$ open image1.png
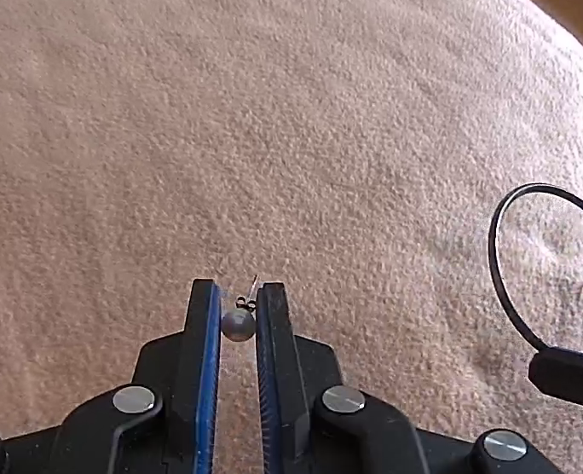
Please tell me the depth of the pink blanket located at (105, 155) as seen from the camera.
20.3 centimetres
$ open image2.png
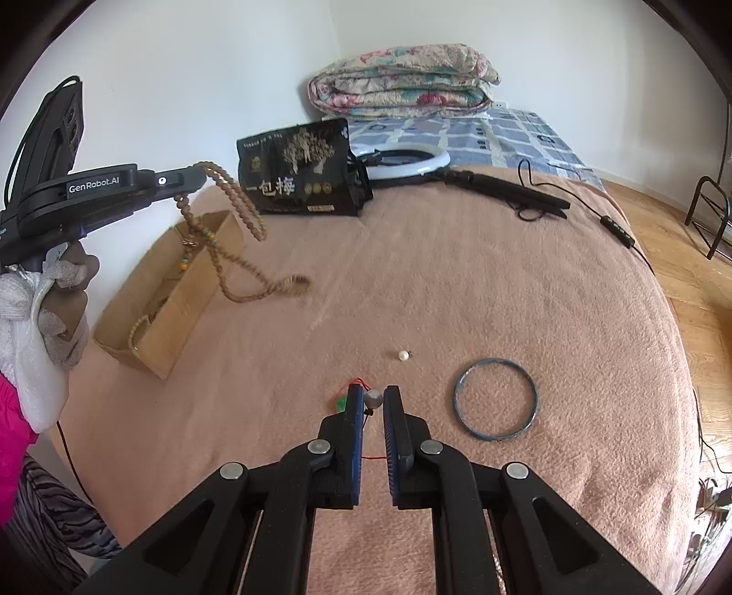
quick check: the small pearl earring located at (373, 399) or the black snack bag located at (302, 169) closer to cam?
the small pearl earring
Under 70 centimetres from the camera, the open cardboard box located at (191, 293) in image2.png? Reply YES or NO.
YES
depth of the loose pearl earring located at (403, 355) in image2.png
23.5 centimetres
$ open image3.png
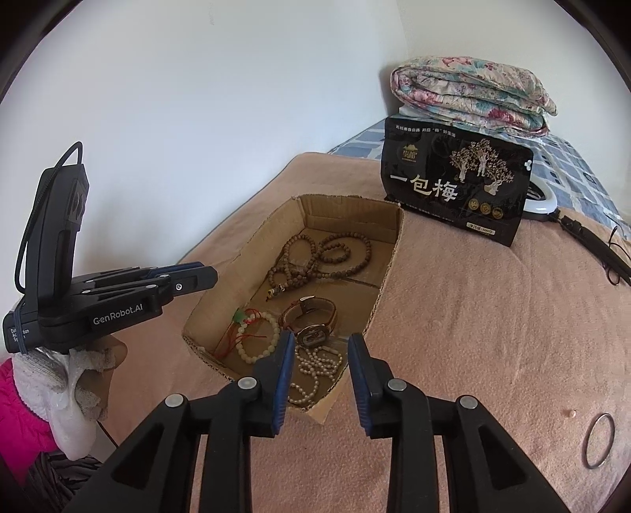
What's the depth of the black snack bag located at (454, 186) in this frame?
29.8 centimetres
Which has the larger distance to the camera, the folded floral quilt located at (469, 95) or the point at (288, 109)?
the folded floral quilt located at (469, 95)
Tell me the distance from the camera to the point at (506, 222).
25.9 centimetres
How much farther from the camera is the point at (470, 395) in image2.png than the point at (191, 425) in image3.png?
14.4 centimetres
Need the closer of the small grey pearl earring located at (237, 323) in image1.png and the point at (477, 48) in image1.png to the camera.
the small grey pearl earring located at (237, 323) in image1.png
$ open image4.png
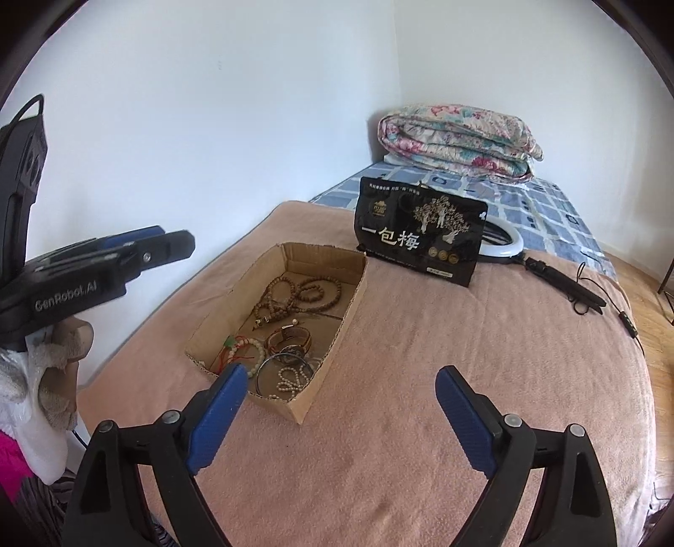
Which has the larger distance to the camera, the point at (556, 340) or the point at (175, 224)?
the point at (175, 224)
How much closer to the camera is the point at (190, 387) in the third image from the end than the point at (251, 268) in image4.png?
13.8 centimetres
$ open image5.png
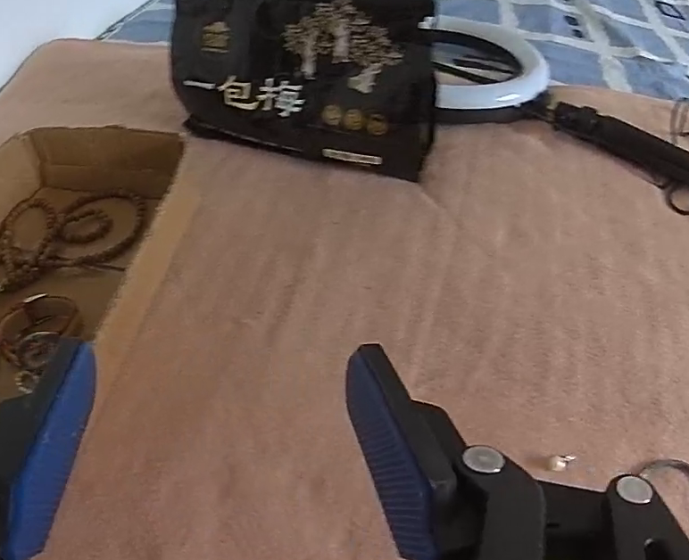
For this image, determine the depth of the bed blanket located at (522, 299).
36.6 centimetres
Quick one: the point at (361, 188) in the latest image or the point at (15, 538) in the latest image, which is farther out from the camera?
the point at (361, 188) in the latest image
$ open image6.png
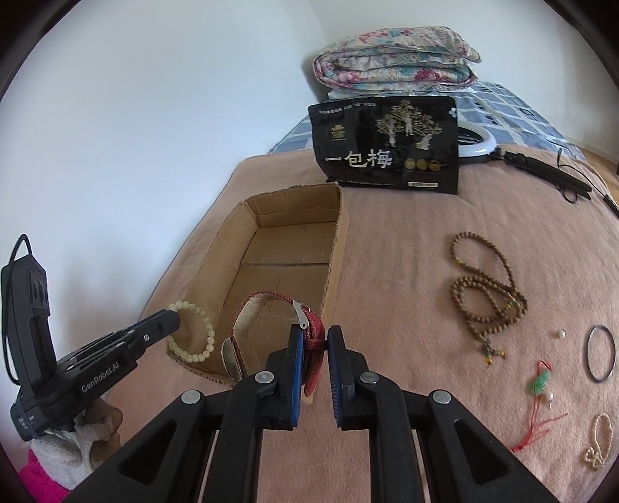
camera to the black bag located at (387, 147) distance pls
31.5 centimetres
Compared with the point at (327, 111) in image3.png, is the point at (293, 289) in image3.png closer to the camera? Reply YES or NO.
YES
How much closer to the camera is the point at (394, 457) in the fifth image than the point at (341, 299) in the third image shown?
19.0 centimetres
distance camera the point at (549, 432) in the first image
18.1 centimetres
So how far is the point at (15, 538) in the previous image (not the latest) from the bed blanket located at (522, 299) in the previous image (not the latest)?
34.9 centimetres
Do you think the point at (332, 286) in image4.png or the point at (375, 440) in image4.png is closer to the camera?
the point at (375, 440) in image4.png
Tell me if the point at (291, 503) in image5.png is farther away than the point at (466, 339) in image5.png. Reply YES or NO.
NO
